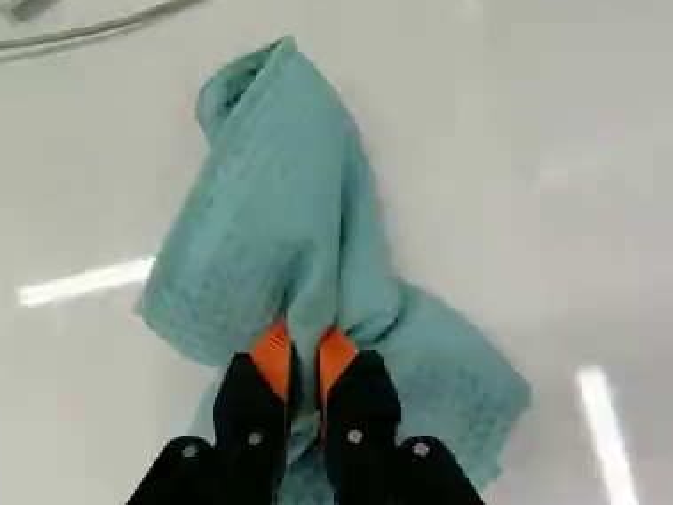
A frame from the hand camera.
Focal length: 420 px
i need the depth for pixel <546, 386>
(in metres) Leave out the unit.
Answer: 0.208
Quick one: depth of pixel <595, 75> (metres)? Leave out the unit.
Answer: 0.222
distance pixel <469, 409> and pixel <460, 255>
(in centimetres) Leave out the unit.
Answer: 7.3
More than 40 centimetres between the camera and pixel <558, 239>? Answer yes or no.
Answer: no
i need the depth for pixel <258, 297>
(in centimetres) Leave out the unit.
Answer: 17.1
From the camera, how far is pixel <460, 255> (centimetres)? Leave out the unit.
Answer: 21.6
